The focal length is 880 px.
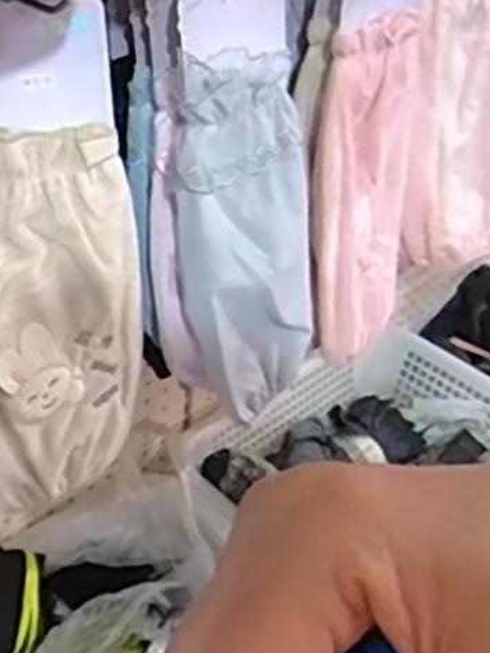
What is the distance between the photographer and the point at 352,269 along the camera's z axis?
743 millimetres

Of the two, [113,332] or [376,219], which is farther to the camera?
[376,219]

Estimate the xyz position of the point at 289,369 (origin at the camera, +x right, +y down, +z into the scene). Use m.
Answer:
(0.035, 0.033, 0.713)

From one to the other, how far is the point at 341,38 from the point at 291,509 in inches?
20.72

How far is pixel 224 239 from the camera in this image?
0.587m

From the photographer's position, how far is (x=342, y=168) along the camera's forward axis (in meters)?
0.695

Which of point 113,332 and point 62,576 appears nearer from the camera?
point 113,332

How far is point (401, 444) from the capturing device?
1.048 metres

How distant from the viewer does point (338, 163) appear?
0.687 m

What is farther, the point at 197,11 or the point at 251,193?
the point at 251,193

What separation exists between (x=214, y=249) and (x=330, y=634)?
436mm

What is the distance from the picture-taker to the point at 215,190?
0.576 m

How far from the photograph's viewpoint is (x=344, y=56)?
63.8cm

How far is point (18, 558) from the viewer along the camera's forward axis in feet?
2.508

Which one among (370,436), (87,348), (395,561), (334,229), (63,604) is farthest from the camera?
(370,436)

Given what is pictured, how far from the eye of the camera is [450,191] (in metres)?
0.825

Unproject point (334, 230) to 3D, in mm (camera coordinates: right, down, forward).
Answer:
(71, -77, 713)

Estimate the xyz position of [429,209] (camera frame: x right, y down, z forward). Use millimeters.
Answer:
(166, -107, 811)

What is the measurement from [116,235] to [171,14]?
0.142 metres

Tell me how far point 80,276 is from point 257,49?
0.193m

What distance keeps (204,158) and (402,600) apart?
1.400 ft

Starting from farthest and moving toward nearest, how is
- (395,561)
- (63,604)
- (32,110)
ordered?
(63,604) > (32,110) > (395,561)

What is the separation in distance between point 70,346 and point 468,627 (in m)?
0.428
